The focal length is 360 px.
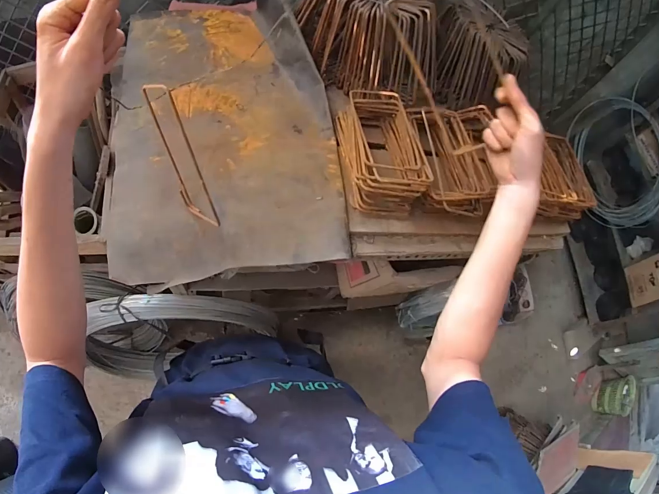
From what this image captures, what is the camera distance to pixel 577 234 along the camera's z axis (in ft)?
6.78

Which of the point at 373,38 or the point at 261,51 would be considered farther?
the point at 261,51

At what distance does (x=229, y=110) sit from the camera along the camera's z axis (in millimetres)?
577

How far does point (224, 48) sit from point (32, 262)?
1.913ft

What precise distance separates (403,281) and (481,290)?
0.33m

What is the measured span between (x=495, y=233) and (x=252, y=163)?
374mm

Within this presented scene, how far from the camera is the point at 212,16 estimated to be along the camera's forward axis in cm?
63.7

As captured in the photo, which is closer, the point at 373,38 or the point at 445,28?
the point at 373,38

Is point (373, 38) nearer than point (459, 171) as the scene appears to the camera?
Yes

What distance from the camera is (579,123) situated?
168.0 cm

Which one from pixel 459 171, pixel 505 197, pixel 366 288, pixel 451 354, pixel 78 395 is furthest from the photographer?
pixel 366 288

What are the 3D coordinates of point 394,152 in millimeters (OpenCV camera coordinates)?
(119, -164, 607)

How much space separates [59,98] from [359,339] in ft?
4.99

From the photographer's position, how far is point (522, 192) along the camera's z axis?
14.09 inches

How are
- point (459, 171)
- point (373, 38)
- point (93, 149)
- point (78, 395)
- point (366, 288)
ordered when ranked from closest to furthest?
point (78, 395) < point (373, 38) < point (459, 171) < point (366, 288) < point (93, 149)

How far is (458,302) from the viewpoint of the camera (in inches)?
16.46

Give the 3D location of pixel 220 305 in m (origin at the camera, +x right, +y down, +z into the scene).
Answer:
(-0.279, 0.156, 0.886)

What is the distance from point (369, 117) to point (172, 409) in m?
0.58

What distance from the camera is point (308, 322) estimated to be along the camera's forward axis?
147.7 centimetres

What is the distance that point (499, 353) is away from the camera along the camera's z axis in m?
1.77

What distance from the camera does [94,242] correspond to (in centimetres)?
61.2

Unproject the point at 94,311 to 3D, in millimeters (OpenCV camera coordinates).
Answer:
(-573, 173, 727)

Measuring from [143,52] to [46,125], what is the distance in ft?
1.72
